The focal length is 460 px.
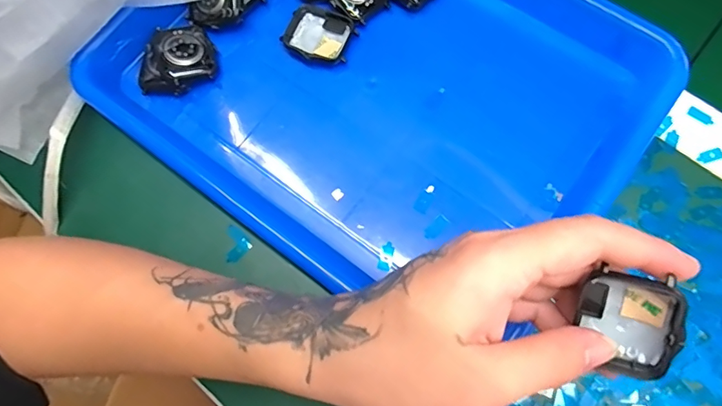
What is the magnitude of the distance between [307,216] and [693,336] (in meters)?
0.239

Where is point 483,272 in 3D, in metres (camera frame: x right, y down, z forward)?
(0.044, 0.025, 0.163)

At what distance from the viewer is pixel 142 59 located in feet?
1.081

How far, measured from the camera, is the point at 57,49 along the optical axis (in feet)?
0.976

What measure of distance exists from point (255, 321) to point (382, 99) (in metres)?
0.177

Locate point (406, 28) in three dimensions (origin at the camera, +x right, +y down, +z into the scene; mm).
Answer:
(32, -123, 324)

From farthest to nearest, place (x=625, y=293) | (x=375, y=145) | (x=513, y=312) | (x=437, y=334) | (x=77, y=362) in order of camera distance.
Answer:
1. (x=375, y=145)
2. (x=77, y=362)
3. (x=513, y=312)
4. (x=625, y=293)
5. (x=437, y=334)

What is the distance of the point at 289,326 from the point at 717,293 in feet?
0.825

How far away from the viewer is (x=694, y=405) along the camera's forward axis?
9.90 inches

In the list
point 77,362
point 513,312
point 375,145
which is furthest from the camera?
point 375,145

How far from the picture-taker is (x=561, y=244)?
165 millimetres

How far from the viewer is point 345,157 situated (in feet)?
1.008

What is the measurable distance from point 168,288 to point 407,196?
0.146 meters

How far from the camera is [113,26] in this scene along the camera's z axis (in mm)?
315

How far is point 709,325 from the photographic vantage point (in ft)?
0.852

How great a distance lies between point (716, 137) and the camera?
0.948ft

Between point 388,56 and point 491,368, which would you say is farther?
point 388,56

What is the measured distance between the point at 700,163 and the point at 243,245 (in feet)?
0.969

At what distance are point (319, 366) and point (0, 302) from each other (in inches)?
6.26

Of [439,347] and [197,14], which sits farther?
[197,14]

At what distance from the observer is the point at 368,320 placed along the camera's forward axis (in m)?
0.178

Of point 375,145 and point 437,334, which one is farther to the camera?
point 375,145

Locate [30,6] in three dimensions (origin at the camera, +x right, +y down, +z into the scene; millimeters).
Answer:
(-184, -110, 266)
